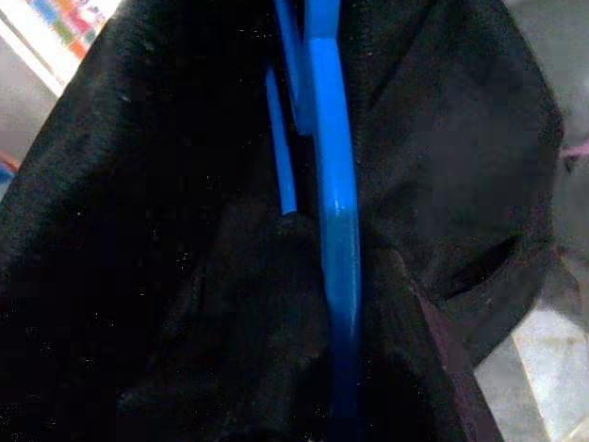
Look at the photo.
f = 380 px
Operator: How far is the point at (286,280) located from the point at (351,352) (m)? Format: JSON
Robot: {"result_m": 0.016}
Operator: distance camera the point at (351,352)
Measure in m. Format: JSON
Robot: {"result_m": 0.062}
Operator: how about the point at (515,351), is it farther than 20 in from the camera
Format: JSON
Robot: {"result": true}
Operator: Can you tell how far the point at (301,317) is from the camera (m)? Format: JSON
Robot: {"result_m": 0.059}
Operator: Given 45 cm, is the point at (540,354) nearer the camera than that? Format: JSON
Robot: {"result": false}
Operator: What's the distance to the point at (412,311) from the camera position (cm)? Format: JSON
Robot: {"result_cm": 6.1}
